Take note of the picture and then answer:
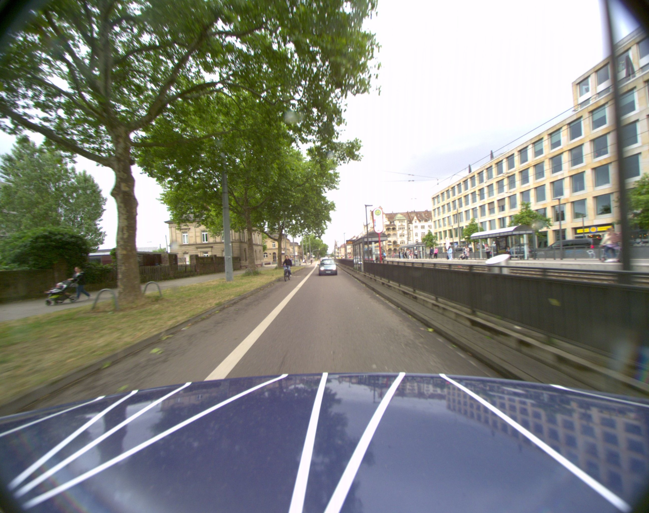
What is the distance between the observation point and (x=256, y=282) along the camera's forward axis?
15704 millimetres

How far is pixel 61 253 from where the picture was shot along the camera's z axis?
1326cm

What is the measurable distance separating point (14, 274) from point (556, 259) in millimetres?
33904

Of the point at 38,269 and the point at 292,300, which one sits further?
the point at 38,269

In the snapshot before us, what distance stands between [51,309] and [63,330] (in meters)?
5.63

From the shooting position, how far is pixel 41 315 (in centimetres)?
828

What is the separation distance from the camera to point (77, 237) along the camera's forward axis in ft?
45.8

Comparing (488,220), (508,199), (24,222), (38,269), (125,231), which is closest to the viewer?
(125,231)

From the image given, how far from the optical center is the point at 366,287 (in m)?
11.7

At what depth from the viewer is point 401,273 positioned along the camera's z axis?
8008mm

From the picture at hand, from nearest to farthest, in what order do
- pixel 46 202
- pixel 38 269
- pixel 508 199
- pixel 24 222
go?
pixel 38 269, pixel 24 222, pixel 46 202, pixel 508 199

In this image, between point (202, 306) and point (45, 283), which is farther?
point (45, 283)

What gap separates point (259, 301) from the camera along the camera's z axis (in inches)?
357

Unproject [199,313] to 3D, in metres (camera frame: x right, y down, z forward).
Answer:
(-3.79, 1.62, 6.82)

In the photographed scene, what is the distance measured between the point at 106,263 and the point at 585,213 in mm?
56058

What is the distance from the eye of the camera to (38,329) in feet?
19.4

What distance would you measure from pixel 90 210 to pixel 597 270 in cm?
4146

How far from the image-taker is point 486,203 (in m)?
49.7

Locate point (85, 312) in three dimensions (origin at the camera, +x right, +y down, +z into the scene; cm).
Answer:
(-813, 180, 770)

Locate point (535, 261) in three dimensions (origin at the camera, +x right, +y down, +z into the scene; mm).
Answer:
(16471, 190, 17924)

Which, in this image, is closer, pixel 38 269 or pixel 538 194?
pixel 38 269

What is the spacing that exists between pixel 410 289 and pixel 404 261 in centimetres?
3312

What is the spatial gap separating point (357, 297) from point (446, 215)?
6772 cm
